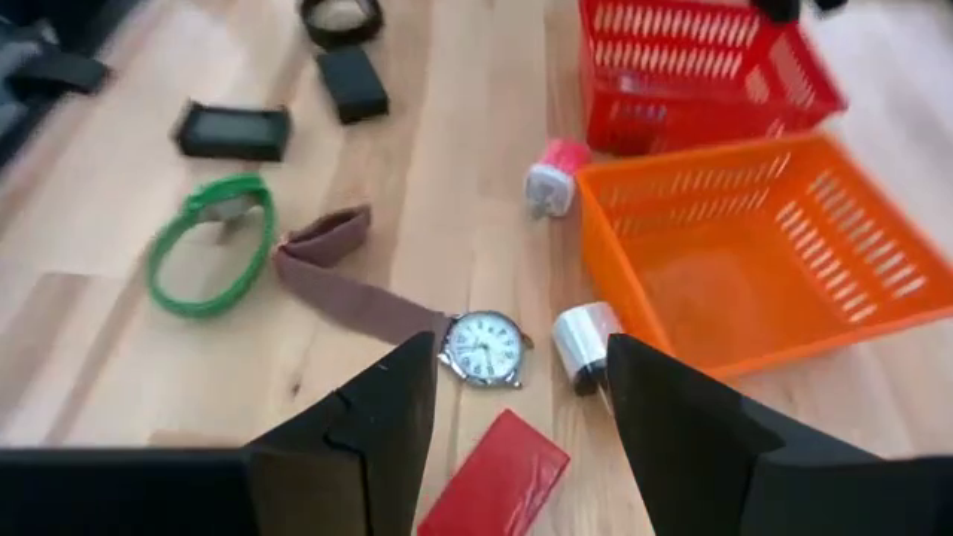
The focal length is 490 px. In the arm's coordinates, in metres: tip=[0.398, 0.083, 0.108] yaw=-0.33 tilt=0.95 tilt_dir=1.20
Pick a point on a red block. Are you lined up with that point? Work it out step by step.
Red block: at (501, 469)
Spot straight below the gripper: (485, 462)
Error right in the image ≈ 0.006 m
Error up in the image ≈ -0.003 m
Image right, in the arm's axes = (cos(yaw), sin(yaw)) = (cos(-0.33), sin(-0.33)) = (0.946, -0.324)
Image up, in the arm's axes = (-sin(yaw), cos(yaw)) = (0.324, 0.946)
Move = error right × image right + error up × image up = 0.006 × (0.946, -0.324) + (-0.003) × (0.324, 0.946) = (0.005, -0.005) m
Goal = tip + move = (0.398, 0.083) + (0.005, -0.005) = (0.403, 0.078) m
Distance to move = √(0.005² + (-0.005)²) = 0.007 m
Lined up (within 0.02 m)? 0.007 < 0.02, so yes
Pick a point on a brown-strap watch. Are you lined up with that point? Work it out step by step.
Brown-strap watch: at (481, 346)
Spot straight below the gripper: (485, 462)
Error right in the image ≈ -0.001 m
Error up in the image ≈ 0.057 m
Image right, in the arm's axes = (cos(yaw), sin(yaw)) = (cos(-0.33), sin(-0.33)) = (0.946, -0.324)
Image up, in the arm's axes = (-sin(yaw), cos(yaw)) = (0.324, 0.946)
Move = error right × image right + error up × image up = -0.001 × (0.946, -0.324) + 0.057 × (0.324, 0.946) = (0.018, 0.054) m
Goal = tip + move = (0.398, 0.083) + (0.018, 0.054) = (0.416, 0.137) m
Distance to move = √(0.018² + 0.054²) = 0.057 m
Lined up (within 0.02 m)? 0.057 ≥ 0.02, so no
